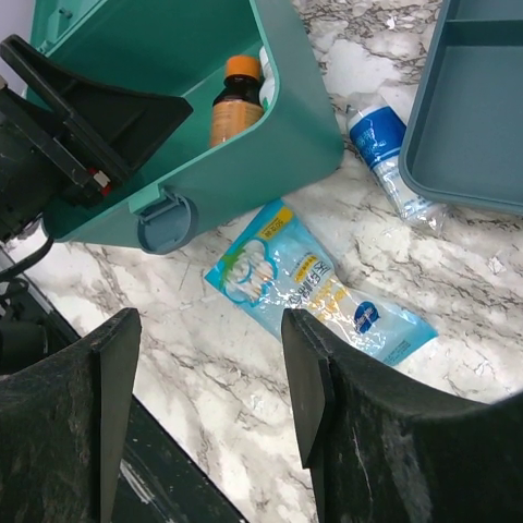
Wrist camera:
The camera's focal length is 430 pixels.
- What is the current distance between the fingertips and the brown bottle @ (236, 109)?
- The brown bottle @ (236, 109) is 23.0cm away.
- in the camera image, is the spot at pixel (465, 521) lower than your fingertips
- Yes.
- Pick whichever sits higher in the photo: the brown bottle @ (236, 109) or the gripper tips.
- In the photo, the brown bottle @ (236, 109) appears higher than the gripper tips.
